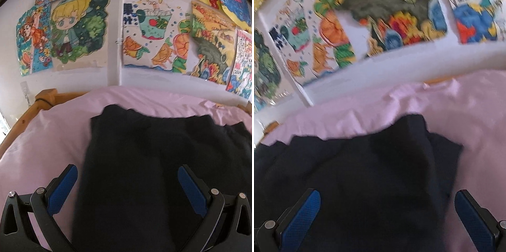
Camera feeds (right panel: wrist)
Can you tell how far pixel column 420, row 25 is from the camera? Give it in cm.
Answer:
32 centimetres
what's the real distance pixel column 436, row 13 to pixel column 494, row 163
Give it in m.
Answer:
0.33 metres
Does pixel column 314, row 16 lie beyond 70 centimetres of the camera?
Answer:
nope
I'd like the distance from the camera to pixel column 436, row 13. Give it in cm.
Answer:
28 centimetres
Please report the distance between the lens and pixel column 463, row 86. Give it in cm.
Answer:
27 centimetres
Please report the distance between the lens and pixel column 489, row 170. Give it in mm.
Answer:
144 millimetres
